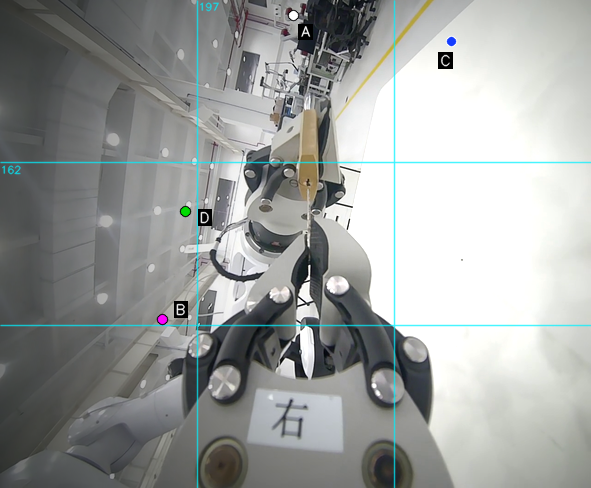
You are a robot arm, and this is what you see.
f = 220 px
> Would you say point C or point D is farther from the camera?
point D
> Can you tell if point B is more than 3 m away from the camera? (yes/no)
yes
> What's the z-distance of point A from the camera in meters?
about 3.98 m
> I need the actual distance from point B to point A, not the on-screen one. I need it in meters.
about 7.19 m
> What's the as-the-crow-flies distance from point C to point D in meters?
about 6.70 m
